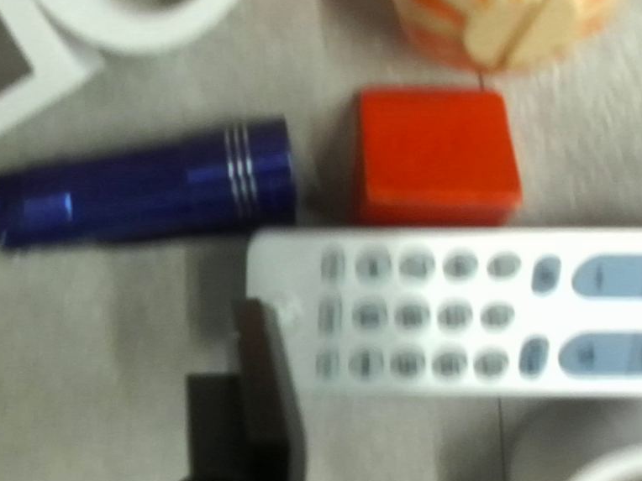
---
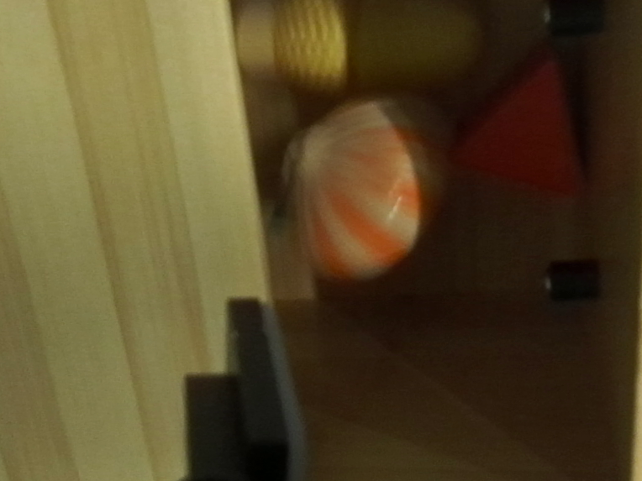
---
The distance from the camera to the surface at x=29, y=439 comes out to 23 cm.
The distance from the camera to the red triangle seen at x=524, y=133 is 31 cm.
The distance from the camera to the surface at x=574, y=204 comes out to 34 cm.
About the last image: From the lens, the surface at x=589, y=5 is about 25 cm away.
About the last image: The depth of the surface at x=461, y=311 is 36 cm.
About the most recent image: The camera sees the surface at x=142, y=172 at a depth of 20 cm.
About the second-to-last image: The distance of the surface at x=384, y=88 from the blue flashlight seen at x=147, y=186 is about 7 cm.
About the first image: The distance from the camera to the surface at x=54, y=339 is 29 cm.
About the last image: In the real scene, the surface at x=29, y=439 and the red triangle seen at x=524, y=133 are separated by 18 cm, point to point.
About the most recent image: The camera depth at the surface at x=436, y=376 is 30 cm.
